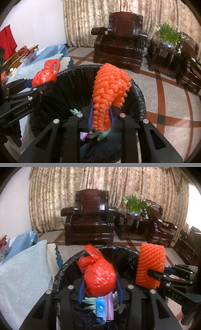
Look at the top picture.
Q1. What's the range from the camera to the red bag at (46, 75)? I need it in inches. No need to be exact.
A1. 5 inches

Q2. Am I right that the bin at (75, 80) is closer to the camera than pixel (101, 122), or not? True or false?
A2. False

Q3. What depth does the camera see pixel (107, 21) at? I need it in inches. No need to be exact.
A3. 54 inches

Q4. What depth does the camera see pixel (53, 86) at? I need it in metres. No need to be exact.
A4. 0.13 metres

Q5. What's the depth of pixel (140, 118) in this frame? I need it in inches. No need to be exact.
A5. 5 inches

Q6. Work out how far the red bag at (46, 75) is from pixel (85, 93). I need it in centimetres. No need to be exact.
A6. 23 centimetres

